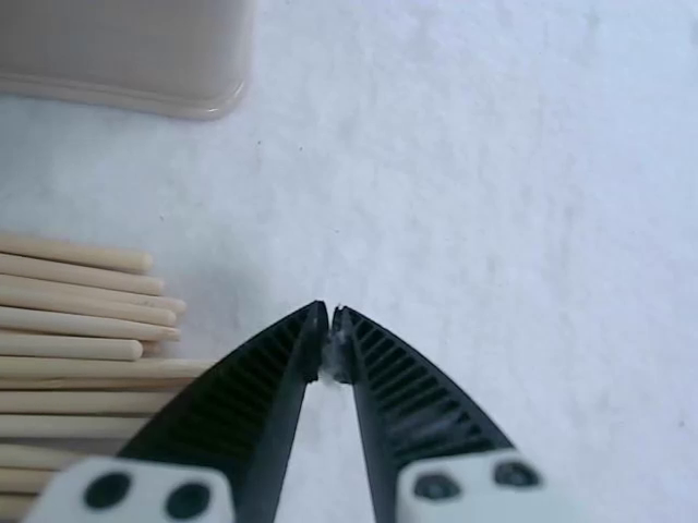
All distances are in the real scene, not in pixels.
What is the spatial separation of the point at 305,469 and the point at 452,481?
0.105 meters

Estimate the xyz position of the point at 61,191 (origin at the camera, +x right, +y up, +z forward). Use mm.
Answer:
(-97, 22, 172)

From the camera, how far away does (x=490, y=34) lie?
24.9 cm

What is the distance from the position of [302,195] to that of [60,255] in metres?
0.085

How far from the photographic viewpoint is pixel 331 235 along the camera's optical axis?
18.9 centimetres

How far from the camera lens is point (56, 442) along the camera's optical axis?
5.67 inches

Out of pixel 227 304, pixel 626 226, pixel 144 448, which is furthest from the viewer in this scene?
pixel 626 226

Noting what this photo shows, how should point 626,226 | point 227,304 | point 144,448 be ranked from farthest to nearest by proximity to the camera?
1. point 626,226
2. point 227,304
3. point 144,448

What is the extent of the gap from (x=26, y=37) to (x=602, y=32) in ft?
0.908

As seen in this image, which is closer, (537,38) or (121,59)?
(121,59)

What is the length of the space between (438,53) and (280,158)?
0.100 meters

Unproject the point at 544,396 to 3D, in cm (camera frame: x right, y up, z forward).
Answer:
(8.0, -5.6, 19.6)

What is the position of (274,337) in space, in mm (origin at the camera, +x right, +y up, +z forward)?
(-17, -20, 119)

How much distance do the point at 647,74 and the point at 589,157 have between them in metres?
0.078

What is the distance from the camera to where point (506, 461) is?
0.077m

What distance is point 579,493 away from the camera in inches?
7.34

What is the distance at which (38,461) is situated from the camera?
0.138 m

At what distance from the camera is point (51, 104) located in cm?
18.1

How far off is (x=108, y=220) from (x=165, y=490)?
12.4 centimetres

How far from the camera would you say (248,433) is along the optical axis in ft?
0.286

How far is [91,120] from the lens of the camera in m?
0.183

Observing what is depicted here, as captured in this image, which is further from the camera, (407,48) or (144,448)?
(407,48)

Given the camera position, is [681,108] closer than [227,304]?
No
